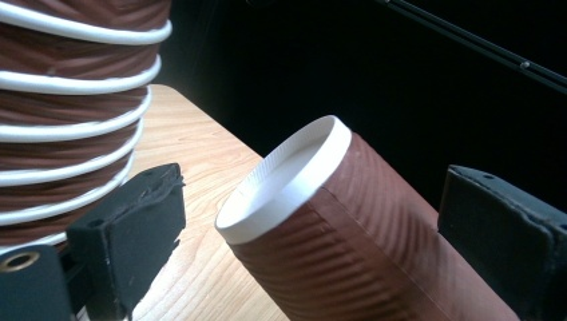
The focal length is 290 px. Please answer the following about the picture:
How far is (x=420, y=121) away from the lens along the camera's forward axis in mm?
1014

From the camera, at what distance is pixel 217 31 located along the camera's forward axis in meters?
1.279

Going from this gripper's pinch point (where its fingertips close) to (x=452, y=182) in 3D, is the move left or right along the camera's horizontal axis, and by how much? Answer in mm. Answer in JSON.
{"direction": "right", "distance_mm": 41}

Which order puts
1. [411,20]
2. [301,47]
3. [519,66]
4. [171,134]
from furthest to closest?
[301,47] > [411,20] > [519,66] > [171,134]

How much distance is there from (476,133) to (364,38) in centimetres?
50.1

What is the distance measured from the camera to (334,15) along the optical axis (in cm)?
107.2

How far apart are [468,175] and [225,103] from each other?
1.319 m

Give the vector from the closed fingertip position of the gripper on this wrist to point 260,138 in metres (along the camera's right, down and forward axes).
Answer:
(-0.115, -0.107, 1.184)

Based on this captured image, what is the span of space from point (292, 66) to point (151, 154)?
887 millimetres

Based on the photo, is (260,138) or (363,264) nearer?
(363,264)

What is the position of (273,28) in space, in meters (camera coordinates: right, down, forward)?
(-0.042, -0.534, 1.171)

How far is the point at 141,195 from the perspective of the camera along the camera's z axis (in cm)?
7.5

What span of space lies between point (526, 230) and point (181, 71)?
4.619ft

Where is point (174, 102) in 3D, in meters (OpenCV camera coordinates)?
(-0.208, -0.111, 0.551)

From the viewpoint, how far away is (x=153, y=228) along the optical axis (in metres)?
0.079

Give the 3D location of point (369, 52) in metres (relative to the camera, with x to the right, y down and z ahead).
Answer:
(0.311, -0.391, 1.048)

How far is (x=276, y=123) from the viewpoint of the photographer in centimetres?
124.7

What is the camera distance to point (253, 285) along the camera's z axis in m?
0.297

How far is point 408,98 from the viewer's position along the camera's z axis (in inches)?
40.09

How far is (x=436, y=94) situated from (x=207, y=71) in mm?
956

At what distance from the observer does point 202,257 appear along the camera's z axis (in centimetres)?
29.5

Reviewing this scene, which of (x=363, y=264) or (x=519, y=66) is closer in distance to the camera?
(x=363, y=264)

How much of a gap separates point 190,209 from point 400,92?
0.912 meters

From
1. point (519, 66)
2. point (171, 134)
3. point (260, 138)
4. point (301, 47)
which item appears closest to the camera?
point (171, 134)

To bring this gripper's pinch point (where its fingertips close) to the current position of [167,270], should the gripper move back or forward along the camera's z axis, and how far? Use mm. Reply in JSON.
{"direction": "forward", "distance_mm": 152}

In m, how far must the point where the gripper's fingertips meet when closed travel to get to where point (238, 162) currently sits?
0.376
